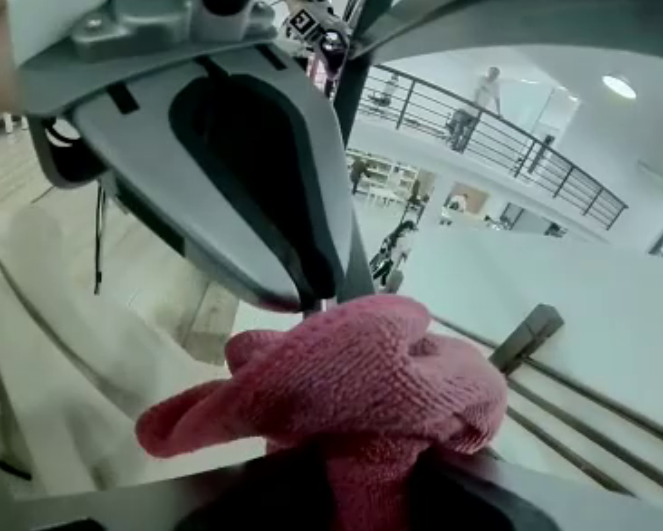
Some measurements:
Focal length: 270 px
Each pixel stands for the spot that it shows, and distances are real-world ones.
Prompt: distance from the spot at pixel <605, 377> to the spot at pixel <613, 234>?
Response: 758 cm

Prompt: If you measured from the camera, how much farther would the spot at pixel <422, 274> be than the spot at pixel <595, 272>?
Response: 207 cm

Prompt: Estimate the camera's range to the spot at pixel <517, 269>.
Response: 178 cm

Prompt: Tell me if the spot at pixel <613, 234> is farther away than the spot at pixel <562, 330>. (yes/no)
Response: yes

